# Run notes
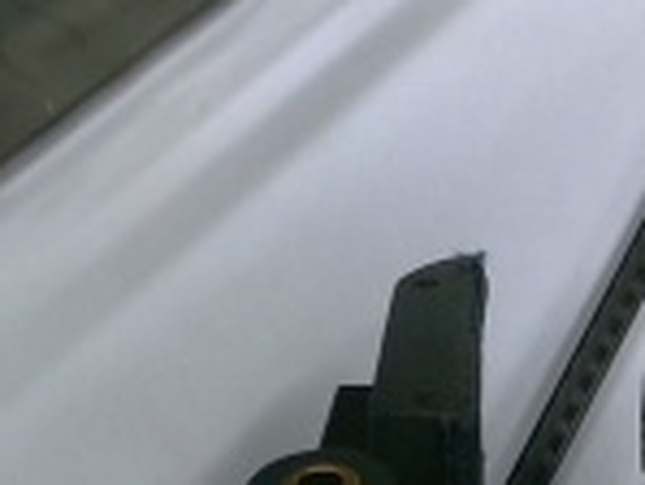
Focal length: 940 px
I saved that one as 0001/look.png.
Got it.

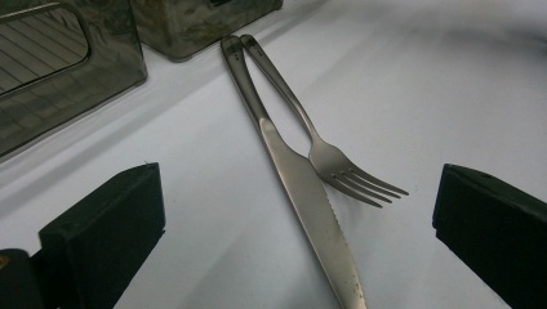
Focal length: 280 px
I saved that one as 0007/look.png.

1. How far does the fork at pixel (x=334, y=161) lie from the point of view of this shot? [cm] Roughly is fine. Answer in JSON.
{"estimate_cm": 16}
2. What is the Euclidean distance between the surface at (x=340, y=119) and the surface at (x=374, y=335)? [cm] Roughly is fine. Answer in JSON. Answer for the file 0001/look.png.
{"estimate_cm": 4}
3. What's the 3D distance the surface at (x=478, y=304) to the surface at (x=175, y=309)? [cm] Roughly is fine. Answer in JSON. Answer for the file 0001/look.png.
{"estimate_cm": 7}
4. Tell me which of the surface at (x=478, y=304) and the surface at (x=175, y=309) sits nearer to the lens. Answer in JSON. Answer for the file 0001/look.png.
{"estimate": "surface at (x=478, y=304)"}
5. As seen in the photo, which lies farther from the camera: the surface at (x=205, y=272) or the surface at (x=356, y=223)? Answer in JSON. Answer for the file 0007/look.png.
{"estimate": "surface at (x=356, y=223)"}
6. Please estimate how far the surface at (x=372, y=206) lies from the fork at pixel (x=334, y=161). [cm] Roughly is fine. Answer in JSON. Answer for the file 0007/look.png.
{"estimate_cm": 3}
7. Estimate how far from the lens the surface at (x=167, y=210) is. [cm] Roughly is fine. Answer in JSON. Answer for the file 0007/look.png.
{"estimate_cm": 14}
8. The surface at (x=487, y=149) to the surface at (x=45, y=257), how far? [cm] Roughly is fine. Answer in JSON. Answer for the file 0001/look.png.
{"estimate_cm": 7}
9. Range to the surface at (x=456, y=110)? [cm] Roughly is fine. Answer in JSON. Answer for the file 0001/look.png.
{"estimate_cm": 16}
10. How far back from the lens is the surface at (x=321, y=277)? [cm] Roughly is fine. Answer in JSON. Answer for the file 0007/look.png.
{"estimate_cm": 13}
